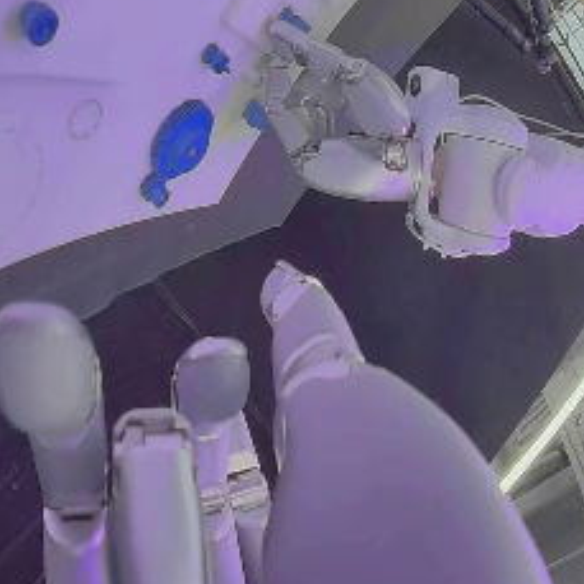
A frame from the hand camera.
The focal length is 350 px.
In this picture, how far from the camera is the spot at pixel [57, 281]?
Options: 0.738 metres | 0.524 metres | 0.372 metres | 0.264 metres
0.264 metres
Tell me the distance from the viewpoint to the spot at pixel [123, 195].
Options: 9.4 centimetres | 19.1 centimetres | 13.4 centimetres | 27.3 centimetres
27.3 centimetres
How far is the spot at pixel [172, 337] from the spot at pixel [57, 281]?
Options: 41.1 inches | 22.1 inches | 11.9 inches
22.1 inches
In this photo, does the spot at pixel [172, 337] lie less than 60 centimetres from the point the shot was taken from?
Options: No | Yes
No
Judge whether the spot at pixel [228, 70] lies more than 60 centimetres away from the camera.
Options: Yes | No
No
